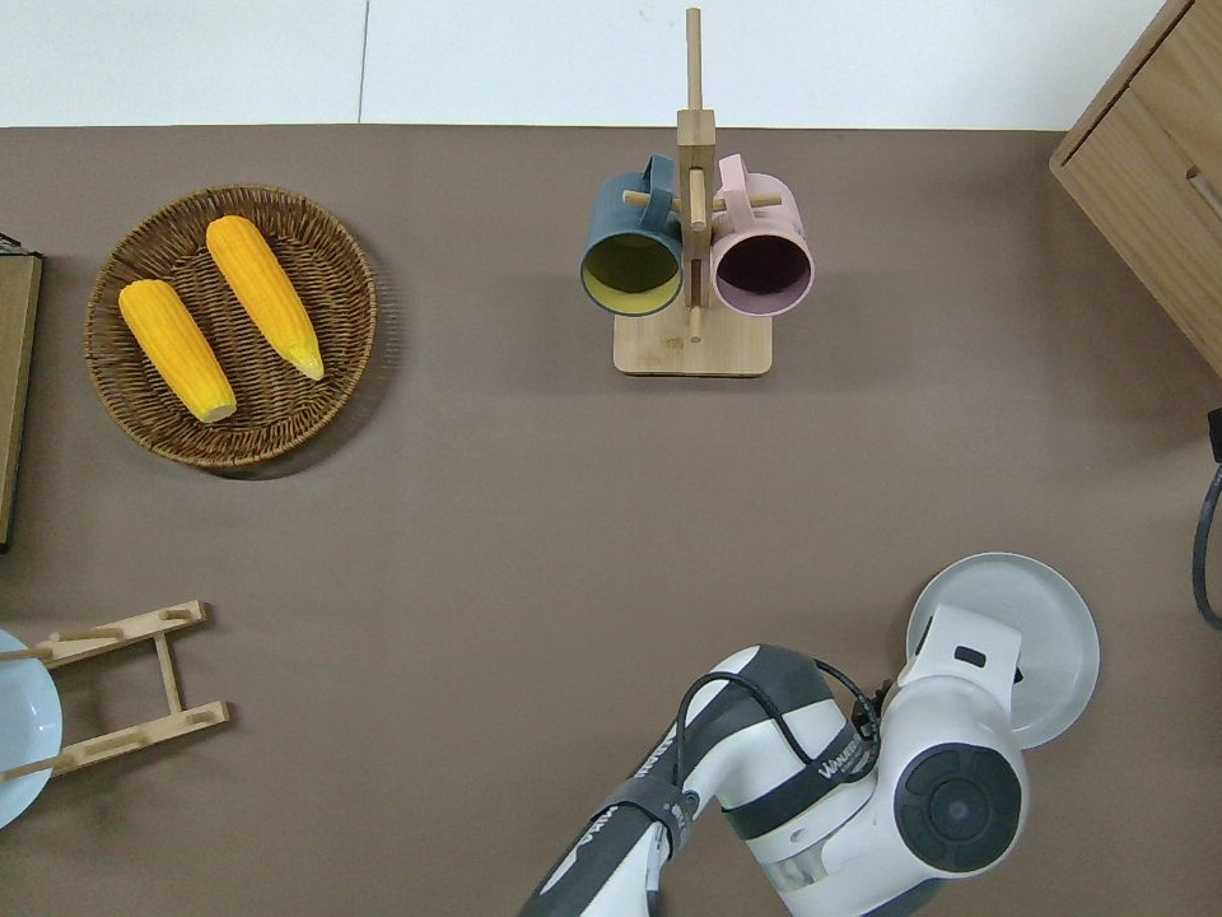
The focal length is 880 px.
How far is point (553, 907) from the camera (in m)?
0.42
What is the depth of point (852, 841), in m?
0.50
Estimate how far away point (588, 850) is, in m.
0.45
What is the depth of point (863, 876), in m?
0.50
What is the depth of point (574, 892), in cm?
42.7
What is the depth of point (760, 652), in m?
0.56
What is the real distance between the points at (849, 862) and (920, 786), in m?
0.07
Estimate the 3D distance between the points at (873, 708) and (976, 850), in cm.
30.3
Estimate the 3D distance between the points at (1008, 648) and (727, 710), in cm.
22.0
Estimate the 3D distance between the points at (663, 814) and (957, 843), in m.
0.16
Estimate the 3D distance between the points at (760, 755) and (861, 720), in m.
0.23
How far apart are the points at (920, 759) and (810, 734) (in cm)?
7.6
